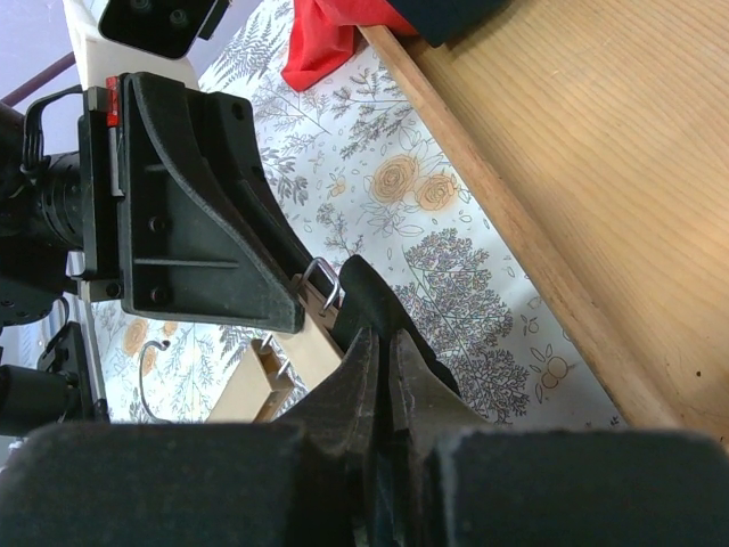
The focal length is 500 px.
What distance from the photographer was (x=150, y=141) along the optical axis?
206mm

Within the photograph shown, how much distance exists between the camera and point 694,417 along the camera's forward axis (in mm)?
194

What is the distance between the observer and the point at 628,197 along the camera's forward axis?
0.801 ft

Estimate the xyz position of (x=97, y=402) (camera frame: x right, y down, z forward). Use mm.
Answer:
(-255, 124, 481)

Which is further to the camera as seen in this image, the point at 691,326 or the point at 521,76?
the point at 521,76

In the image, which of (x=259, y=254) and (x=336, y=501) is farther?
(x=259, y=254)

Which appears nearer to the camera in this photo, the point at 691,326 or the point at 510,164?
the point at 691,326

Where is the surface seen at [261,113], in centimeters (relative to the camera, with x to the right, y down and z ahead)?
(-10.1, -15.8, 49.5)

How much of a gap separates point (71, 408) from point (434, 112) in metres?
0.435

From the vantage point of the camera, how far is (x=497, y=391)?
253 mm

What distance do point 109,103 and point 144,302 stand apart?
0.084 metres

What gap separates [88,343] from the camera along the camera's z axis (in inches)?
21.06

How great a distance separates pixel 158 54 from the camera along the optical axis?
0.233 meters

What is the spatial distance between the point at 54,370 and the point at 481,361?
1.538 feet

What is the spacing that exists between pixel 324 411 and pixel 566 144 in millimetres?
249

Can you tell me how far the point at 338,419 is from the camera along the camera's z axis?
80mm

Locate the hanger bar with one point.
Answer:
(272,365)

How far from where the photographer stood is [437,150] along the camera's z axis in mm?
339
